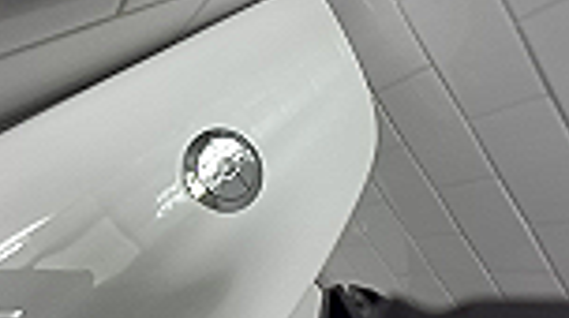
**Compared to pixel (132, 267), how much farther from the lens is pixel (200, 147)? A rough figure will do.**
4 cm

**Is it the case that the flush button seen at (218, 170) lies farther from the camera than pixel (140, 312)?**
yes

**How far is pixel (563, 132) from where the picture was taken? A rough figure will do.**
33 cm

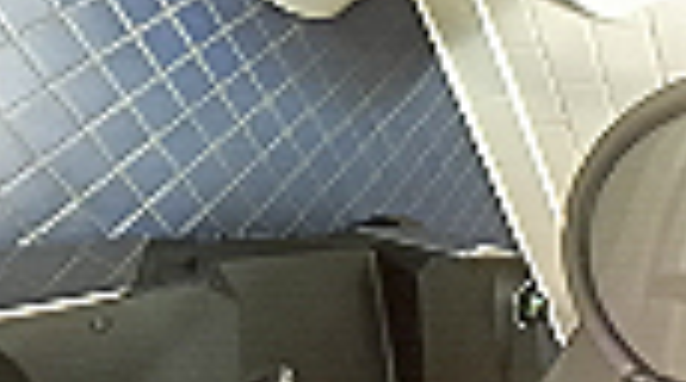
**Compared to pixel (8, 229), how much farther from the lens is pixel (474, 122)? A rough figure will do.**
49 cm

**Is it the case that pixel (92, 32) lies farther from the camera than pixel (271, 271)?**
yes

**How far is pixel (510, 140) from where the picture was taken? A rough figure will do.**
95 cm

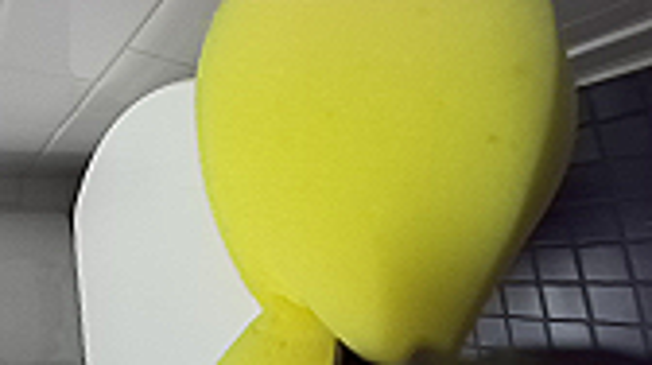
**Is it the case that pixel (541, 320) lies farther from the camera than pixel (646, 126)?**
yes

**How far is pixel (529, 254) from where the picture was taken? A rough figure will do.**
47 cm

